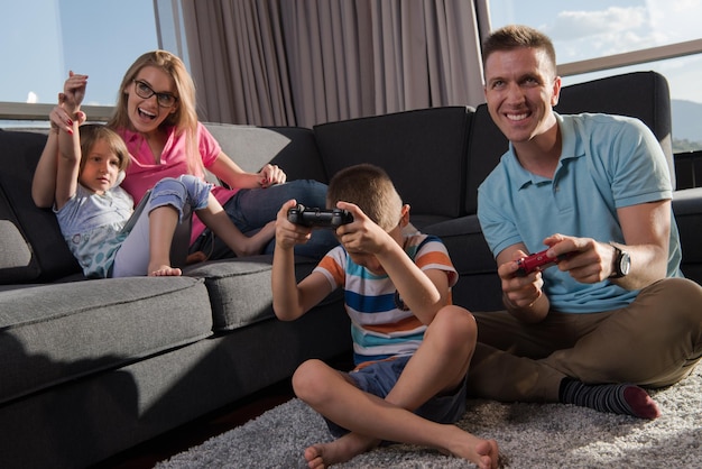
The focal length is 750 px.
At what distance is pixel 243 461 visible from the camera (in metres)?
1.39

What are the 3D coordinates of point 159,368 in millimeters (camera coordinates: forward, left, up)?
(1593, 404, -283)

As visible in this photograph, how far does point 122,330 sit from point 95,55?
2462mm

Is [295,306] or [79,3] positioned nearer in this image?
[295,306]

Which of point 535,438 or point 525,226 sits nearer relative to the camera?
point 535,438

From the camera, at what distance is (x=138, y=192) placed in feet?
7.40

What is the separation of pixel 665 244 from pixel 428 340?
0.53 meters

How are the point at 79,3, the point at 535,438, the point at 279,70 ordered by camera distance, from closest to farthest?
the point at 535,438 → the point at 79,3 → the point at 279,70

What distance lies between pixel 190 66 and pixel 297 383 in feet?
9.35

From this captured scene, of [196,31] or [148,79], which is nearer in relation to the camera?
[148,79]

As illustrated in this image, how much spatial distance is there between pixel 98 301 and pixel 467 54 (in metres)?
2.58

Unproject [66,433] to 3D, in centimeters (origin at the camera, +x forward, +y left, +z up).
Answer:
(139, 53, -37)

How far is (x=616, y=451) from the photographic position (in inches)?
48.0

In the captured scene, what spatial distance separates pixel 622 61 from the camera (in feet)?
11.6

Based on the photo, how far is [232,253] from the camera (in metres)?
2.31

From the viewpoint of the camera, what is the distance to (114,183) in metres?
2.15

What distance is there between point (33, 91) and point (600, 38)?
2.65 meters

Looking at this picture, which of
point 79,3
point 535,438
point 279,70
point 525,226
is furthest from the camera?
point 279,70

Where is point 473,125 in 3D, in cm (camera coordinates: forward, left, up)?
(280, -46, 41)

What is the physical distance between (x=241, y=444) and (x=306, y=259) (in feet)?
2.26

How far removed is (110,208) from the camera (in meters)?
2.10

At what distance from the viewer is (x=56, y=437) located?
1.38 m

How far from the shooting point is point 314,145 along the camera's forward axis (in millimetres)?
3107
